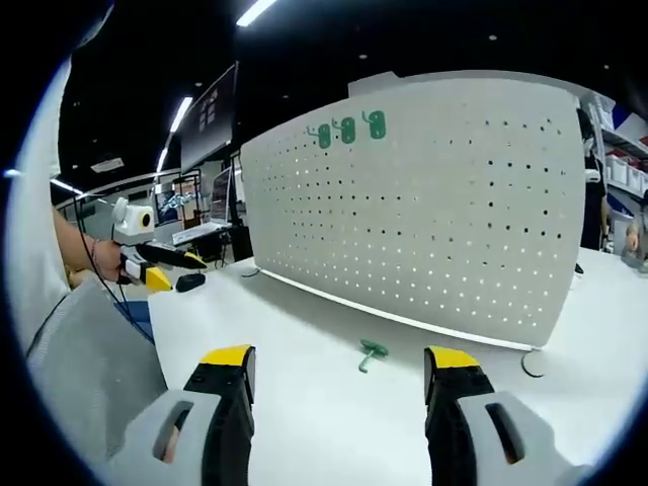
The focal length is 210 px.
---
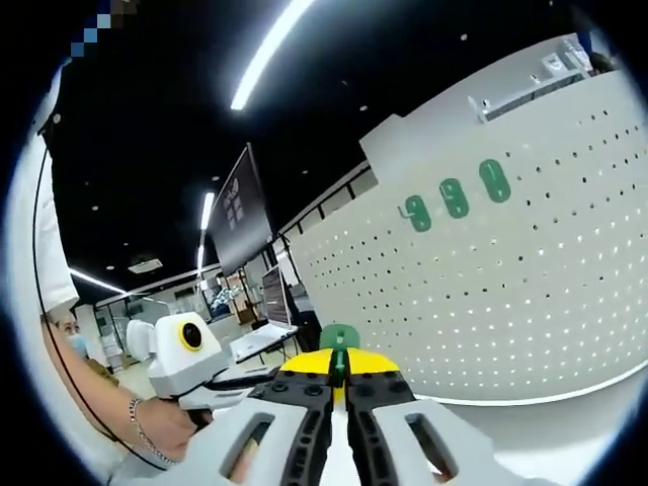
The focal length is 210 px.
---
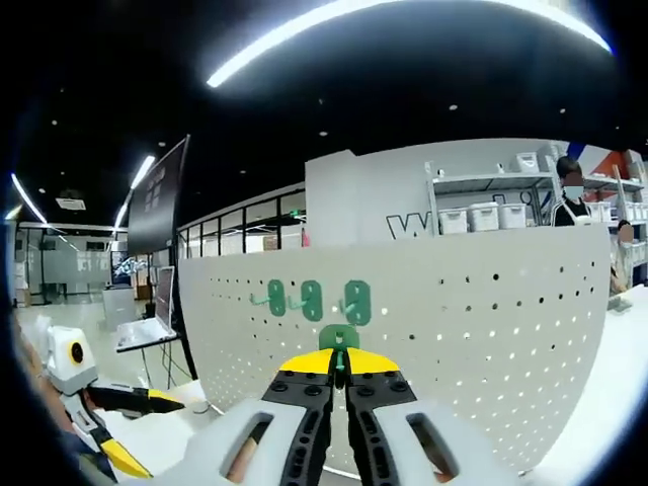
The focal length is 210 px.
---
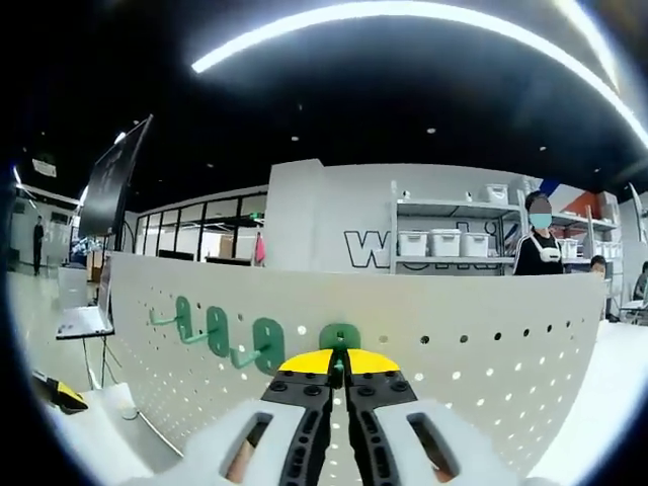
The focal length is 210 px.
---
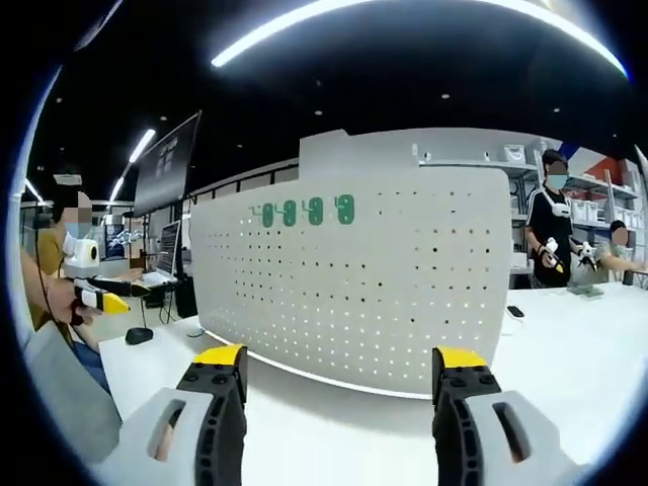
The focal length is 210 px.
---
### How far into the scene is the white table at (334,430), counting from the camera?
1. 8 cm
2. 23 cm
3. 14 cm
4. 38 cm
2

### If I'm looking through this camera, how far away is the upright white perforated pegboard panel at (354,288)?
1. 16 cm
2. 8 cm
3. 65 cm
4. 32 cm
4

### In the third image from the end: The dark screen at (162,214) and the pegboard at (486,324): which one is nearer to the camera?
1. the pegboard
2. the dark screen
1

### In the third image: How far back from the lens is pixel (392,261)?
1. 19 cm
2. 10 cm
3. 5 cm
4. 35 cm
1

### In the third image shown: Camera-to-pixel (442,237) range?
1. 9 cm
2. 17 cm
2

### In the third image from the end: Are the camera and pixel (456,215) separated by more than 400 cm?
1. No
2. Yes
1

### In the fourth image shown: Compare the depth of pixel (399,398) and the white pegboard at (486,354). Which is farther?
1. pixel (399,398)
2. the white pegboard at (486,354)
2

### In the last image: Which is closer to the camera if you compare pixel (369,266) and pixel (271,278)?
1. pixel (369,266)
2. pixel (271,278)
1

